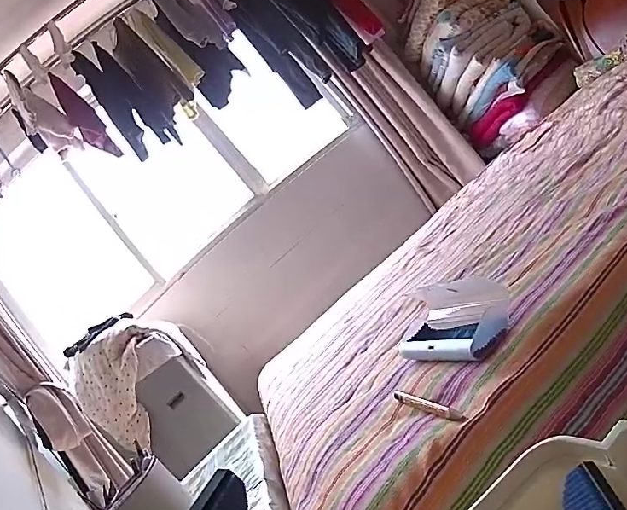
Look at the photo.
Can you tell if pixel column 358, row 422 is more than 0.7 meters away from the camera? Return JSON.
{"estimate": false}
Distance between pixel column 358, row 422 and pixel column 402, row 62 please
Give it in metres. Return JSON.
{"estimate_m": 2.82}
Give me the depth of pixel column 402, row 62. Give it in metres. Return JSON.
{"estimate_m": 2.97}
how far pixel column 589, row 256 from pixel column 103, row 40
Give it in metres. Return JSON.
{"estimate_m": 2.67}
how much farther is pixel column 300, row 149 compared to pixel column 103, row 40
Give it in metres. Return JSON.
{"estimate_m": 0.70}
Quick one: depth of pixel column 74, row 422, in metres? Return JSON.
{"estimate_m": 1.68}
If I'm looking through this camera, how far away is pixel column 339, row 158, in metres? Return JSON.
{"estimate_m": 3.08}
